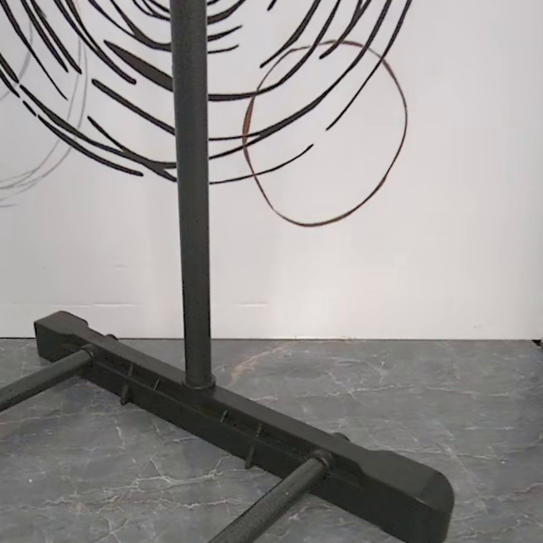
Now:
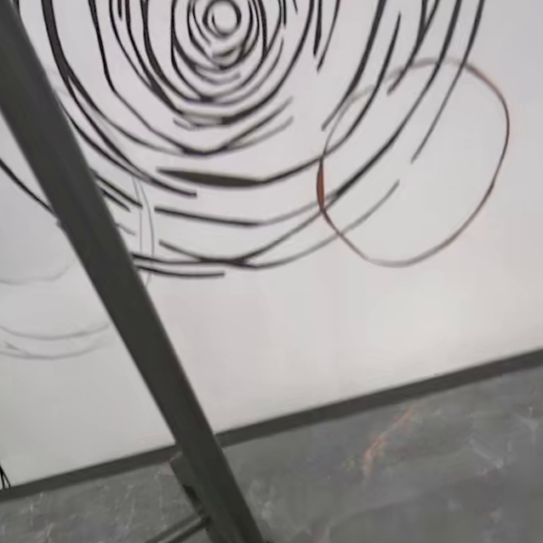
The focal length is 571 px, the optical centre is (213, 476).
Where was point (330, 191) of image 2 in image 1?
[254, 130]
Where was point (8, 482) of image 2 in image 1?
out of view
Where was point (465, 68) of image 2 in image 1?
[383, 63]
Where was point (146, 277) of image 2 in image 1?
[66, 149]
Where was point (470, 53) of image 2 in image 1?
[389, 51]
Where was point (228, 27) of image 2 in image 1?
out of view
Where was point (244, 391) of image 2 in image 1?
[136, 306]
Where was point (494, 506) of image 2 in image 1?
[341, 416]
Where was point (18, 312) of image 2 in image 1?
out of view
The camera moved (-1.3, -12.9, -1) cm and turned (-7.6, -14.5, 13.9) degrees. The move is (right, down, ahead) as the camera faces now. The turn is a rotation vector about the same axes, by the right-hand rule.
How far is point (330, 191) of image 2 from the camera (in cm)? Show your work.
Same point in image 1: (254, 130)
Lens distortion: small, but non-square pixels can throw off triangulation
Depth ≈ 39.2 cm
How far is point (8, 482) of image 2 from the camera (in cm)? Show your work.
Same point in image 1: out of view, so can't triangulate
Depth ≈ 57.1 cm
